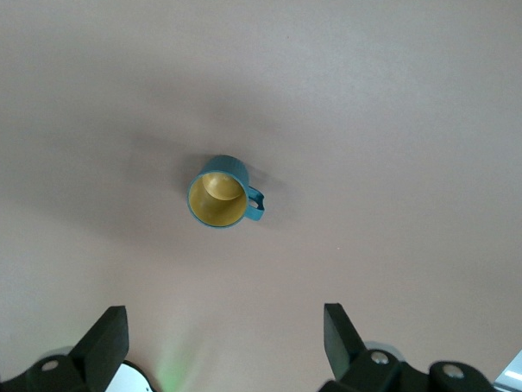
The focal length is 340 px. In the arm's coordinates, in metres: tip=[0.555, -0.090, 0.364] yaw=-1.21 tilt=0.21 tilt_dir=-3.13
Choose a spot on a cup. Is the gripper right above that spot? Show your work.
Cup: pixel (222, 195)
Spot straight below the gripper: (255, 154)
Gap right in the picture: about -0.052 m
Gap up in the picture: about -0.063 m
Picture right, in the arm's axes = (cos(yaw), sin(yaw)) = (cos(-1.21), sin(-1.21)) = (0.353, -0.936)
Picture up, in the arm's axes = (-sin(yaw), cos(yaw)) = (0.936, 0.353)
Move = gap right * picture right + gap up * picture up = -0.052 * (0.353, -0.936) + (-0.063) * (0.936, 0.353) = (-0.077, 0.026) m
Target = tip + move = (0.555, -0.090) + (-0.077, 0.026) = (0.478, -0.064) m
Length of the move = sqrt((-0.077)^2 + 0.026^2) = 0.081 m
Lined up (within 0.02 m)? 0.081 >= 0.02, so no
